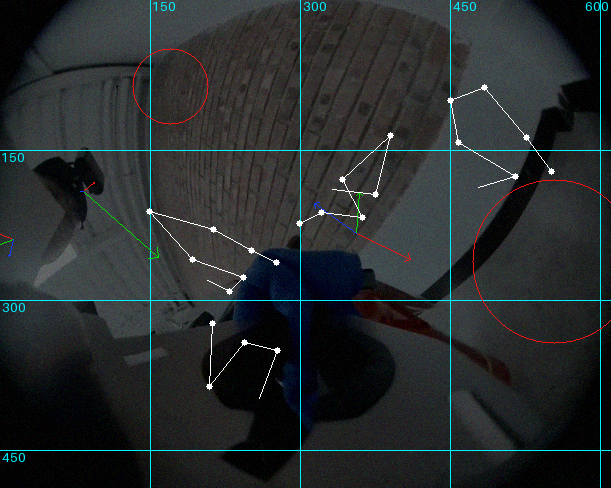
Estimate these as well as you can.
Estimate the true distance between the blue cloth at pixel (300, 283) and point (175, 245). about 2062 mm
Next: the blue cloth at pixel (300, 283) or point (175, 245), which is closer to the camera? the blue cloth at pixel (300, 283)
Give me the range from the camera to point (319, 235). about 526 mm
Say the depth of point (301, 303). about 91 mm
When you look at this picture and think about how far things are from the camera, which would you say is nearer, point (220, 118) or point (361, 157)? point (361, 157)
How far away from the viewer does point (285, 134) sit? about 406 mm
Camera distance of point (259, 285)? about 97 mm
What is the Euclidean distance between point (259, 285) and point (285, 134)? about 488 mm
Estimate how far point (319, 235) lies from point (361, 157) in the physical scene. about 291 mm
